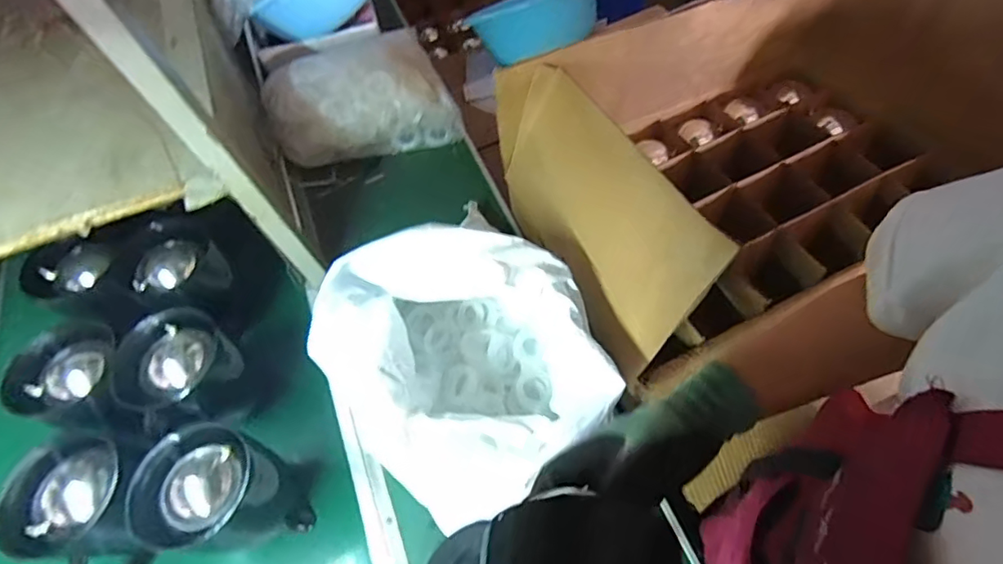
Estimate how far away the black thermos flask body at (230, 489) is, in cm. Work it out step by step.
Endpoints: (126, 489), (314, 481)
True size ≈ 23.2 cm
Size in the image = √((314 − 126)² + (489 − 481)²) = 188 px
Focal length ≈ 540 px
Depth = focal length × true size ÷ size in the image = 540 × 23.2 ÷ 188 = 66.6 cm
